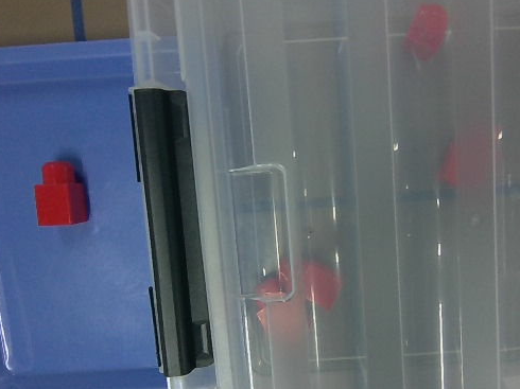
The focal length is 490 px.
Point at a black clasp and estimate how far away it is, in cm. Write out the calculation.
Pixel: (171, 229)
Edge pixels: (157, 88), (185, 374)
Size in pixels = sqrt((185 - 157)**2 + (374 - 88)**2) = 287 px
Real size ~ 16.5 cm
Depth = focal length * real size / size in pixels = 490 * 16.5 / 287 = 28.2 cm
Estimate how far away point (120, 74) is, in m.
0.428
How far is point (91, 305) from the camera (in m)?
0.464
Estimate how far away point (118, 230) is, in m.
0.453
